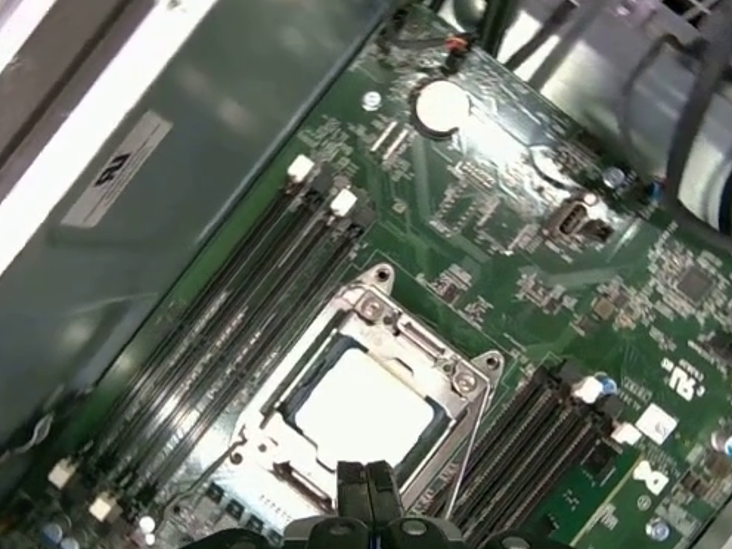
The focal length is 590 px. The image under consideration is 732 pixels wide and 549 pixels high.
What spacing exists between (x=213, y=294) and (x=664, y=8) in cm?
21.9

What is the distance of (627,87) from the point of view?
0.249m

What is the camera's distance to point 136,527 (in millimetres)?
228

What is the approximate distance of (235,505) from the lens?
235 mm

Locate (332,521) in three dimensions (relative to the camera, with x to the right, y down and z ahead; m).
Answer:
(-0.006, 0.044, 0.106)

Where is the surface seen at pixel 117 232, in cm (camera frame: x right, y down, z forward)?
(-6.4, -1.1, 14.6)

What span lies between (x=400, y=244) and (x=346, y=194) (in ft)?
0.111

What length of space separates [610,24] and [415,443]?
0.631ft

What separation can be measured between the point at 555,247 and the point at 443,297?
4.9cm

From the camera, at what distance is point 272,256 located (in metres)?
0.230

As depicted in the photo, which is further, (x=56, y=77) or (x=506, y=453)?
(x=506, y=453)

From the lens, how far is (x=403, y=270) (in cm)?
23.5

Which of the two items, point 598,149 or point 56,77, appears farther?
point 598,149

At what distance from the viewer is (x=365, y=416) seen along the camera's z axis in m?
0.228

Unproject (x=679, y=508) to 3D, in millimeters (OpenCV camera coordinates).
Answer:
(125, 93, 241)

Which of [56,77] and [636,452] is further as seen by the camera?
[636,452]

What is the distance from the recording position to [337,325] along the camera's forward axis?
22.9 cm

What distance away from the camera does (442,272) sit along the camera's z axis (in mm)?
235

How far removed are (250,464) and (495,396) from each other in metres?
0.101

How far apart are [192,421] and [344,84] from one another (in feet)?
0.487

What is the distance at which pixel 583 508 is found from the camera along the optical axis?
0.229m
